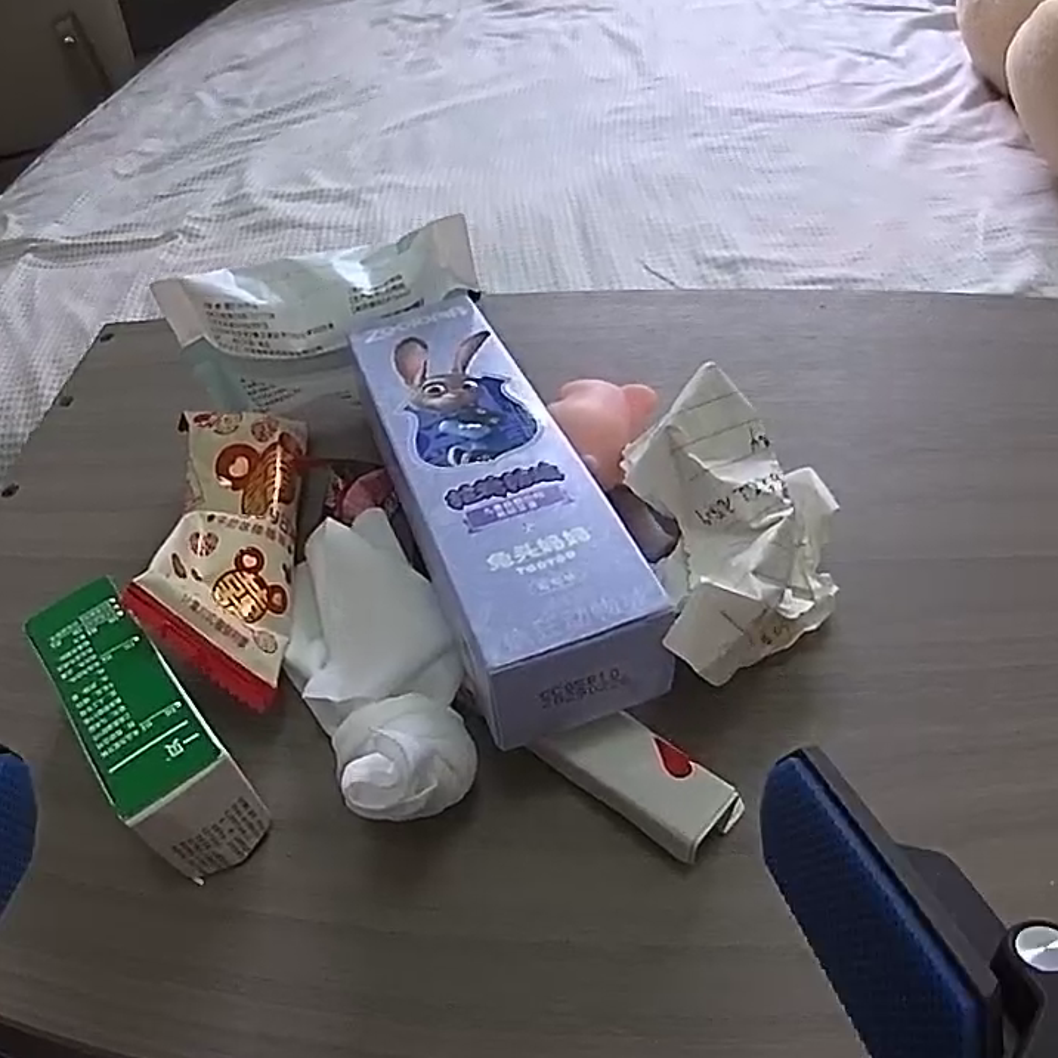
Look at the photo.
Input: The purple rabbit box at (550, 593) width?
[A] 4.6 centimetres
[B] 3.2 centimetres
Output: [A] 4.6 centimetres
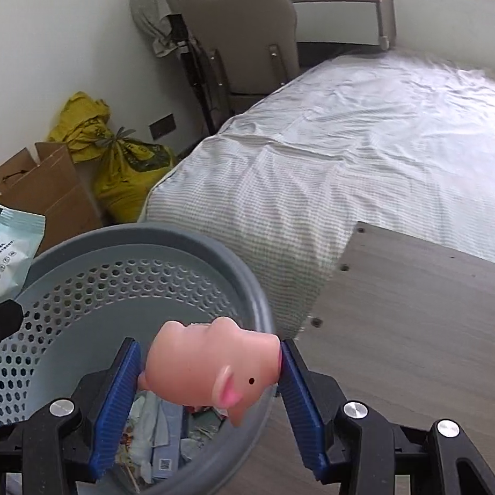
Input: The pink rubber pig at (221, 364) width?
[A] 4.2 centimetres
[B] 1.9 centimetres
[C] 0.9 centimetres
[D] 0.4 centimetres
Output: [A] 4.2 centimetres
